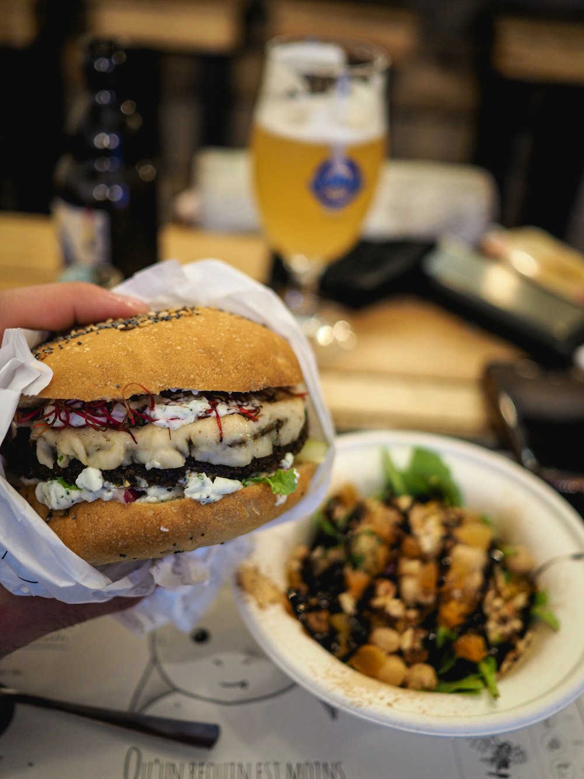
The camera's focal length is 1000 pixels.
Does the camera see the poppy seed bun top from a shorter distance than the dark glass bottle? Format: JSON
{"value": true}
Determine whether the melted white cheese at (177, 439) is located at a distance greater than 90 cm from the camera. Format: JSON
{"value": false}
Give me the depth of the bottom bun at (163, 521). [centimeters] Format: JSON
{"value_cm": 39.3}
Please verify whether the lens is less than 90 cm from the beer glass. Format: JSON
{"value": true}
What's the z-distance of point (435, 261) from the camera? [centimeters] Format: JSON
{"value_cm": 71.9}
